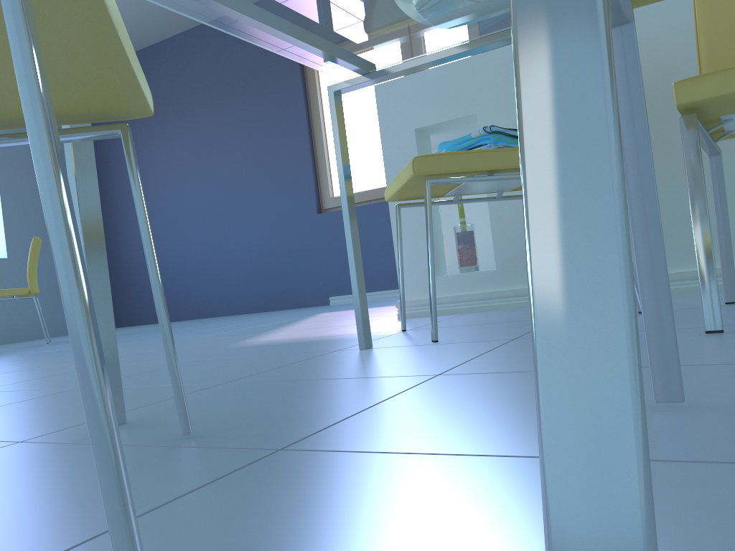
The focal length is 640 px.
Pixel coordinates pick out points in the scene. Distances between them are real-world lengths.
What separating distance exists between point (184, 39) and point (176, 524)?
227 inches

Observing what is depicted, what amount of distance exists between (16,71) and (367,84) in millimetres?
1057

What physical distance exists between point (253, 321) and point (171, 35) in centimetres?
331

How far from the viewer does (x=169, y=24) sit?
5.35 m

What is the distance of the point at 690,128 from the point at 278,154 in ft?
14.4

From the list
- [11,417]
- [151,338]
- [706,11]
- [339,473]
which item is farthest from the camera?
[151,338]

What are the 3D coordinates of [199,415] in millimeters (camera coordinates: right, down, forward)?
(-207, 173, 787)

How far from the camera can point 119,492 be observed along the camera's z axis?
297mm

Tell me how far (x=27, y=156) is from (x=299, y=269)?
269 cm

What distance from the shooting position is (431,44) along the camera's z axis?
123 centimetres

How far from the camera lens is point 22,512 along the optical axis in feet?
1.54

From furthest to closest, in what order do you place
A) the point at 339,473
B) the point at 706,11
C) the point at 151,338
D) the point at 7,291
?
1. the point at 7,291
2. the point at 151,338
3. the point at 706,11
4. the point at 339,473

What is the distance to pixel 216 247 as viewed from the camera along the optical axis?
5.47 meters

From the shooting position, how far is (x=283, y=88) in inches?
198

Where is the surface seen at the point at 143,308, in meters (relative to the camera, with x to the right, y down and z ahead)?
(-2.09, 0.31, 5.95)

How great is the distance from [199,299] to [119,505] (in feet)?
17.9

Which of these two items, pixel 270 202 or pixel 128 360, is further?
pixel 270 202

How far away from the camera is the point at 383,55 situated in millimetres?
1257

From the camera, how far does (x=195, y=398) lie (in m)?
0.93

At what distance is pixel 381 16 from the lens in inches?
42.0

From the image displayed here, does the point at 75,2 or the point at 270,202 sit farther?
the point at 270,202

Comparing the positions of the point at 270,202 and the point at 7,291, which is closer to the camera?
the point at 7,291

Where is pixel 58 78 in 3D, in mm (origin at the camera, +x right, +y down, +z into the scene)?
(-257, -164, 530)
